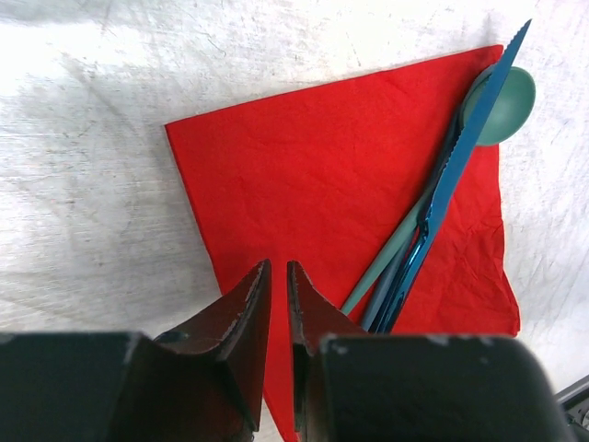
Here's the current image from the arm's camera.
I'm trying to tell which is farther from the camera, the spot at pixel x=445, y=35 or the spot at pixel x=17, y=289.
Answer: spot at pixel x=445, y=35
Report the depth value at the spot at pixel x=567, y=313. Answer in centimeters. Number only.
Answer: 37.1
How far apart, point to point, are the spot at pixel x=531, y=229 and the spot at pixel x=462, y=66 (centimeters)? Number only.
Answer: 16.2
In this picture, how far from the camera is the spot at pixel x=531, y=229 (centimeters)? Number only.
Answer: 28.9
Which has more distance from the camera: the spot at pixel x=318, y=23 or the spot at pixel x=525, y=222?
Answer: spot at pixel x=525, y=222
